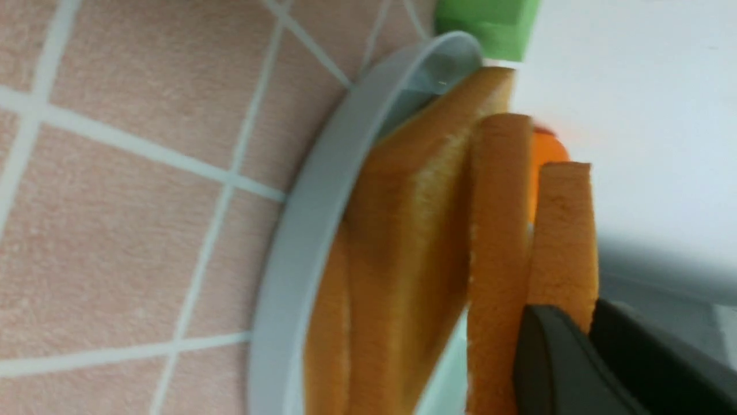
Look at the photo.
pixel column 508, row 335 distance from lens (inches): 5
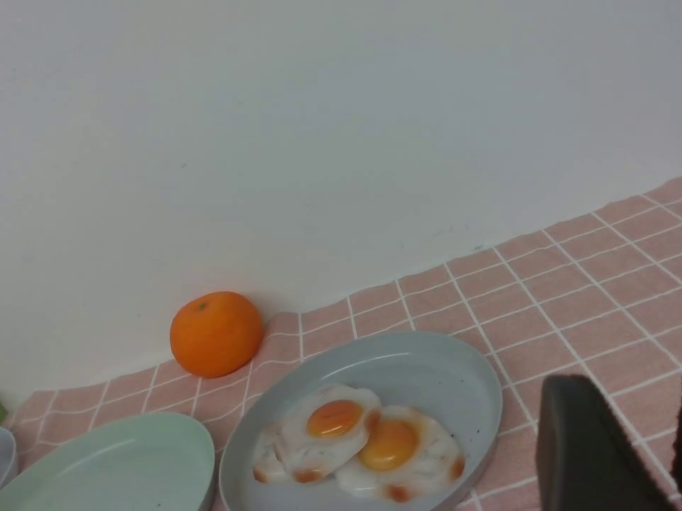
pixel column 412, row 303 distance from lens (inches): 22
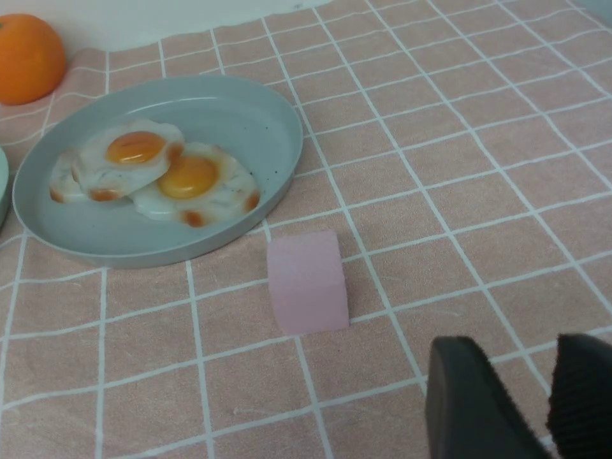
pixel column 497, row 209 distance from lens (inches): 13
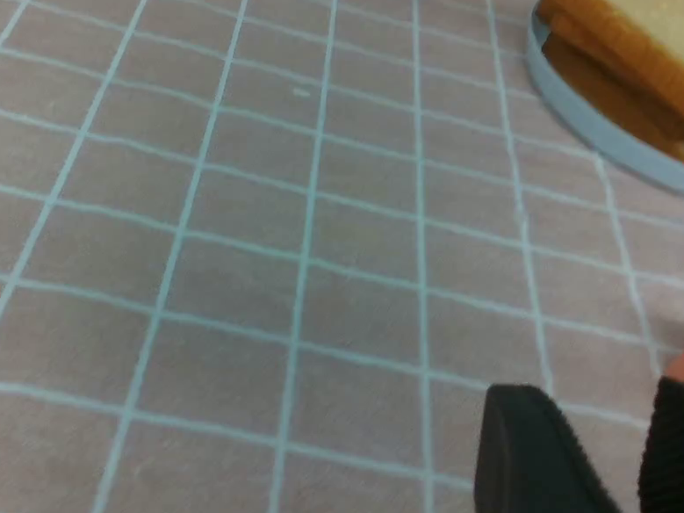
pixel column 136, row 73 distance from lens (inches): 14
